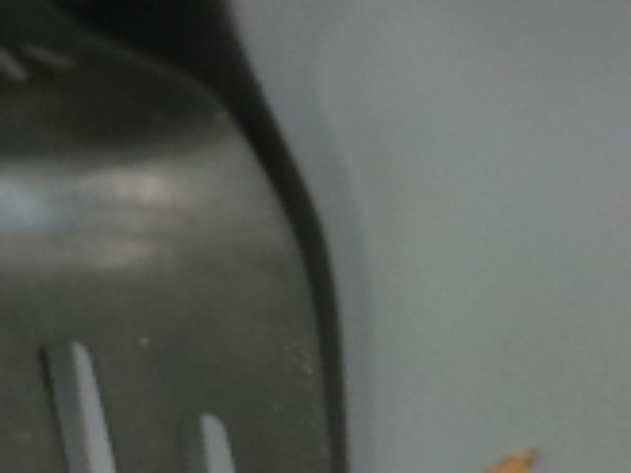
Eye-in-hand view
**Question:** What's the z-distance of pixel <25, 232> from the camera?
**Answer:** 9.4 centimeters

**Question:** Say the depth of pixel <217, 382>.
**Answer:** 10.3 centimeters

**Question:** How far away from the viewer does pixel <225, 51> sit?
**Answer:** 9.4 centimeters

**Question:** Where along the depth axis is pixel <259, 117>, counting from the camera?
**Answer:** 9.6 centimeters

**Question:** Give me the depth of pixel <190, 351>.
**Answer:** 10.2 centimeters

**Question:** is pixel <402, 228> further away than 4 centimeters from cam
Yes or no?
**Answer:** Yes

